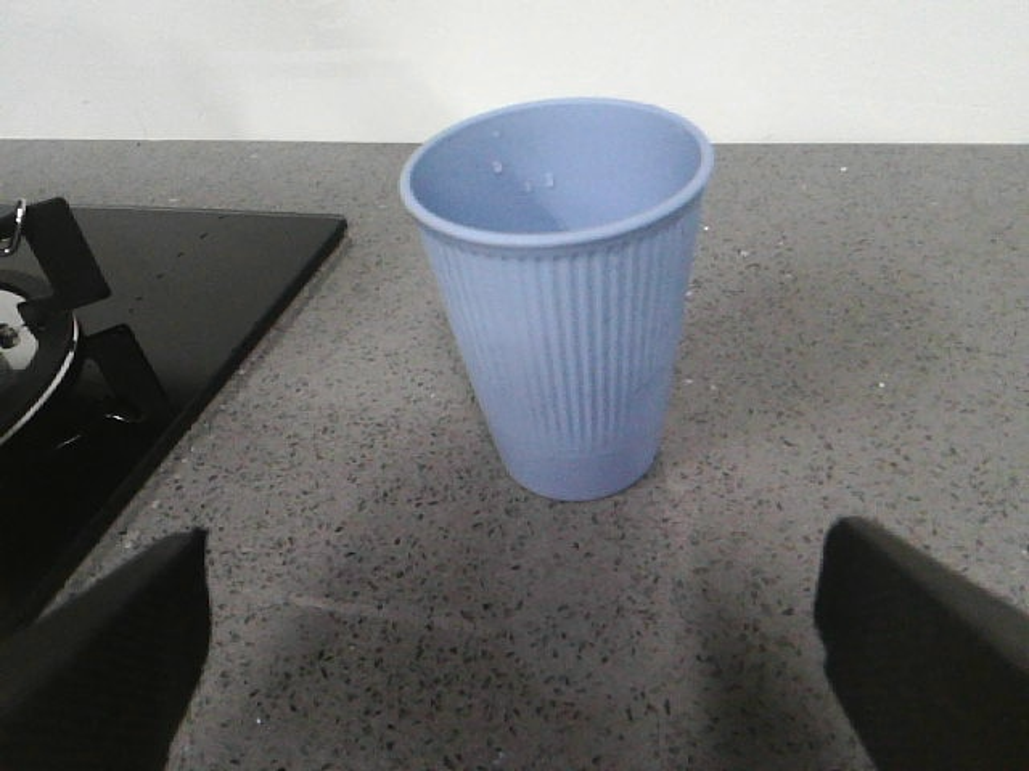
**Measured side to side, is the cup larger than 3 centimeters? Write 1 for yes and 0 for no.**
1

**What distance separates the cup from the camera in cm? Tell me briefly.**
Somewhere near 24.5 centimeters.

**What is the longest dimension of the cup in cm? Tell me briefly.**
It's 11.2 centimeters long.

